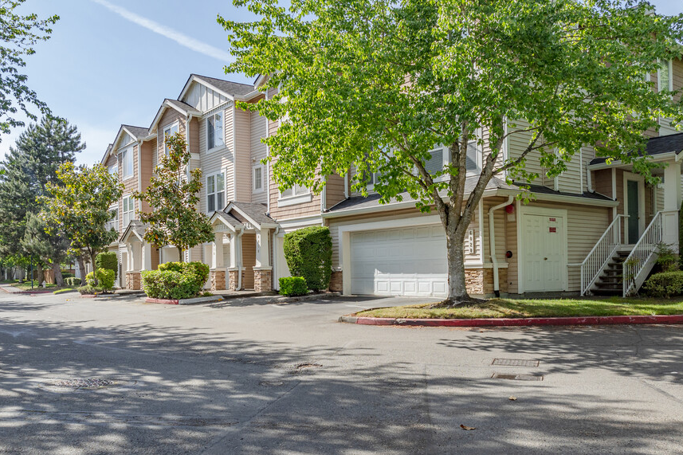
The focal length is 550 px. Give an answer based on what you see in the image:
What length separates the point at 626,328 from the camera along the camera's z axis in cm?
1104

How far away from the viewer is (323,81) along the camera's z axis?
1155 centimetres

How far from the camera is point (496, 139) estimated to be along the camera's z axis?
39.0 feet

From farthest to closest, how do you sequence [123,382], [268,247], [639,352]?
[268,247], [639,352], [123,382]

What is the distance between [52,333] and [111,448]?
9352mm

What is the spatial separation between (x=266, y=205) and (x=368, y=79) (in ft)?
49.1

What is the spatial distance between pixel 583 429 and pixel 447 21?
8.40m

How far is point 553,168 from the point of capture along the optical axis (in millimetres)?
13955

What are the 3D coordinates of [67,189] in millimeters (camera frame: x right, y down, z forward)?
(-15063, -2106, 29240)

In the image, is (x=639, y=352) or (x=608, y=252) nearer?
(x=639, y=352)

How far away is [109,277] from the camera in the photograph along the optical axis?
29.2 meters

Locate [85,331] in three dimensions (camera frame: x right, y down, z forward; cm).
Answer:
(-615, 249, 1274)

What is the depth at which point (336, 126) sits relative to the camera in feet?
37.9

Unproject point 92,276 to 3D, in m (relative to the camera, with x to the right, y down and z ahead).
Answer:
(-13.69, 2.72, 29.26)

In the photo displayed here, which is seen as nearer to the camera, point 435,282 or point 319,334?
point 319,334

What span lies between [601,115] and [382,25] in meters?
5.25

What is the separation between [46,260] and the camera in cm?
4396

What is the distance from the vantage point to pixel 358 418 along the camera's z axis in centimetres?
527

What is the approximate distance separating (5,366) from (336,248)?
1412 centimetres

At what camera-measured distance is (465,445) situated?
4.51 metres

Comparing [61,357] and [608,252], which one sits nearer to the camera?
[61,357]

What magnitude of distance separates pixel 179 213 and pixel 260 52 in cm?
1119

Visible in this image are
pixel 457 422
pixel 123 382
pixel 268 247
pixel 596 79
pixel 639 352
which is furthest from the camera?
pixel 268 247
